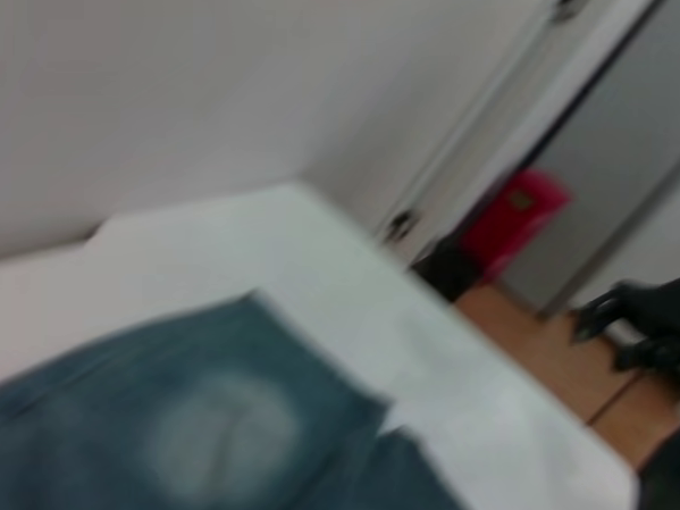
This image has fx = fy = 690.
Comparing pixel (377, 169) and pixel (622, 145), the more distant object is pixel (622, 145).
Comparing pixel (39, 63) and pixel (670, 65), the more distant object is pixel (670, 65).
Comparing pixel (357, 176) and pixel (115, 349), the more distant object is pixel (357, 176).
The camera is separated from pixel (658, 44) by 227 centimeters.
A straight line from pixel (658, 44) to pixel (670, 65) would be 8 centimeters long.
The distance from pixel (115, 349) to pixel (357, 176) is 64 centimeters.
